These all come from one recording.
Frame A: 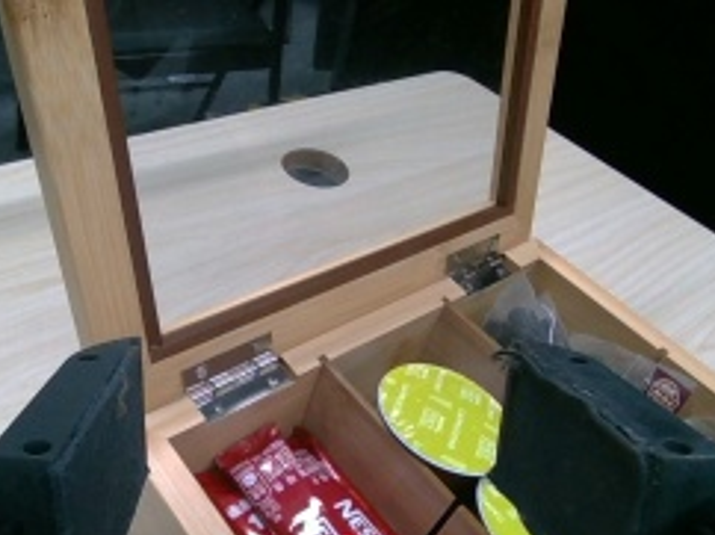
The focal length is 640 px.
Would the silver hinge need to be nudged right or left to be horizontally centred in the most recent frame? right
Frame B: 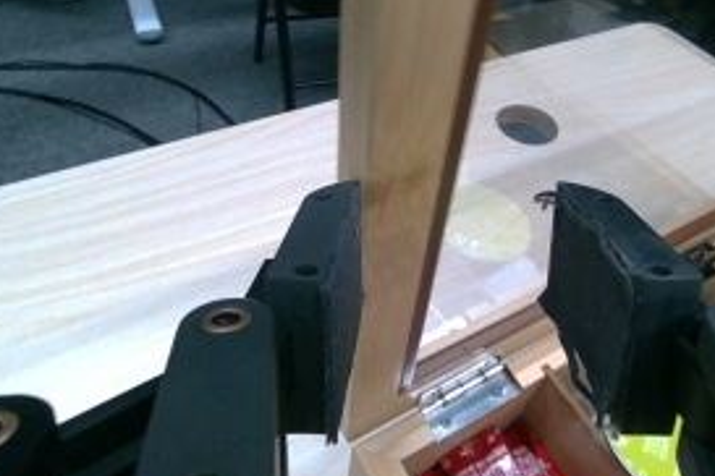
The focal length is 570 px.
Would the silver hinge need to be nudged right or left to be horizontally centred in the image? left
